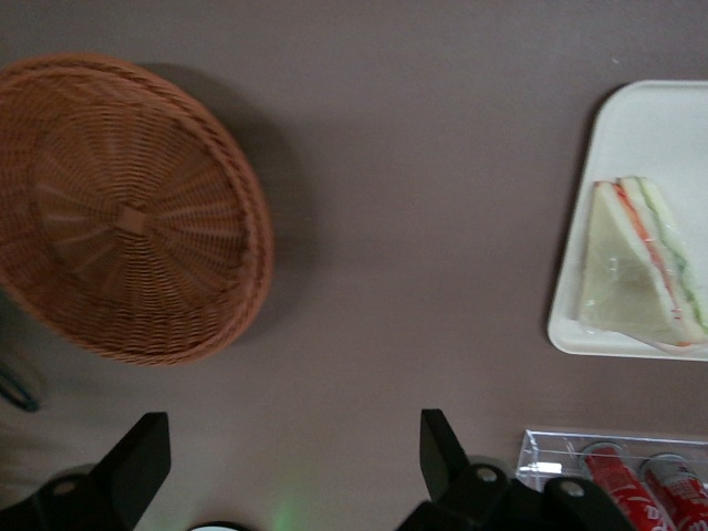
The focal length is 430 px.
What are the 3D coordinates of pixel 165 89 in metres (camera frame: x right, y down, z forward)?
(-0.147, -0.140, 0.328)

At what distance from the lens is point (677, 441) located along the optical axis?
1.635 ft

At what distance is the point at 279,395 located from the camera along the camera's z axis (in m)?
0.518

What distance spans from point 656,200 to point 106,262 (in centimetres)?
53.4

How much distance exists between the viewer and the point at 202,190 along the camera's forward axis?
15.79 inches

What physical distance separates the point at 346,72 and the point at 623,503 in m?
0.508

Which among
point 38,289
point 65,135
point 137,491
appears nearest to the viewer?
point 137,491

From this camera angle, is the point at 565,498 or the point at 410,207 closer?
the point at 565,498

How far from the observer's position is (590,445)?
51.0cm

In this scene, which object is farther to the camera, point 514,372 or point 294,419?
point 294,419

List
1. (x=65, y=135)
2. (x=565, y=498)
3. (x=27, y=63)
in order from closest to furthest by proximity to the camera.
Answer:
(x=565, y=498) < (x=27, y=63) < (x=65, y=135)

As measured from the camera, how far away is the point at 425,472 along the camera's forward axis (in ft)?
0.470

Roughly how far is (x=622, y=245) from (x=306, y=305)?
314 millimetres

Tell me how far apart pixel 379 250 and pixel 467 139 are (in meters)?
0.131

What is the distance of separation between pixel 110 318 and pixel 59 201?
12.8cm

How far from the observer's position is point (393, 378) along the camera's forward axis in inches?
19.47

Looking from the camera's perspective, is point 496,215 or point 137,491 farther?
point 496,215

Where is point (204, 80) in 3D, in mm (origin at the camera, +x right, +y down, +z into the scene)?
(-133, -167, 373)

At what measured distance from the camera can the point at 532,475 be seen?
53.4 cm

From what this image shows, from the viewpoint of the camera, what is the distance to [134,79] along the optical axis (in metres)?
0.329

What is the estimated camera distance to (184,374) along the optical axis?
20.32 inches

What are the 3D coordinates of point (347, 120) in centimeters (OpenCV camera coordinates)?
(-0.8, -13.4, 37.8)

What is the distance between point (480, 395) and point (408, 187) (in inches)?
10.20
